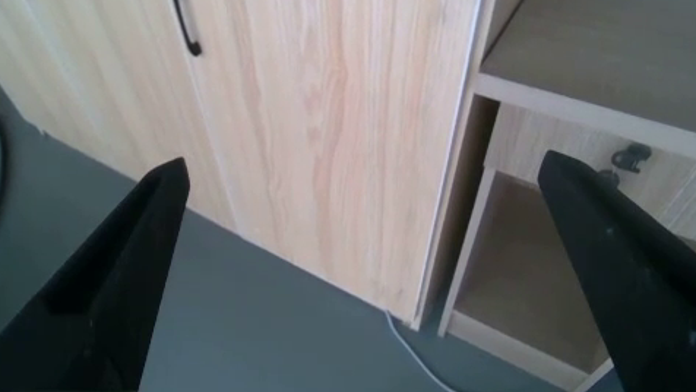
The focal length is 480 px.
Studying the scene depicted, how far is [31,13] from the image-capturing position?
0.823 meters

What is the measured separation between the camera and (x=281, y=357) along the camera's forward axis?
38.39 inches

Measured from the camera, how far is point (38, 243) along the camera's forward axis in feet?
3.589

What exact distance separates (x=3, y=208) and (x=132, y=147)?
46.2cm

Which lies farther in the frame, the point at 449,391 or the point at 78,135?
the point at 78,135

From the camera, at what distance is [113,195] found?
1.161 meters

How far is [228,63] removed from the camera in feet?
2.172

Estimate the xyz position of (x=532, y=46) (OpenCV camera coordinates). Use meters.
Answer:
(0.199, -0.163, 0.533)

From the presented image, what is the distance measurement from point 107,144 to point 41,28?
28.1cm

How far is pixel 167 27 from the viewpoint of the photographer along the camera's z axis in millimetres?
671

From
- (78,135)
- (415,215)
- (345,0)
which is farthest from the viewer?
(78,135)

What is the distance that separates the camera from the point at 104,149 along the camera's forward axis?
3.516ft

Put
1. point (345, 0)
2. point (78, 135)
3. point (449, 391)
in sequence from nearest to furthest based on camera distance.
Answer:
point (345, 0) → point (449, 391) → point (78, 135)

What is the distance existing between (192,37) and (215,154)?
9.40 inches

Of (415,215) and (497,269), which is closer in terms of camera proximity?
(415,215)

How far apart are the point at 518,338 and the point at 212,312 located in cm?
61.6

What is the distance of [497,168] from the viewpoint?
602 mm

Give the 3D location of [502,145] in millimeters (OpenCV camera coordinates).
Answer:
(178, -59, 572)

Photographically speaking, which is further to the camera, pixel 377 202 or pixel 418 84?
pixel 377 202

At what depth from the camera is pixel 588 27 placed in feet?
1.825

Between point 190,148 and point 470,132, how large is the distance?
1.705 ft

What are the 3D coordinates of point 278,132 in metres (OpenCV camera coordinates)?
(-0.106, -0.096, 0.719)

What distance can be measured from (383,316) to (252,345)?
28.2 centimetres
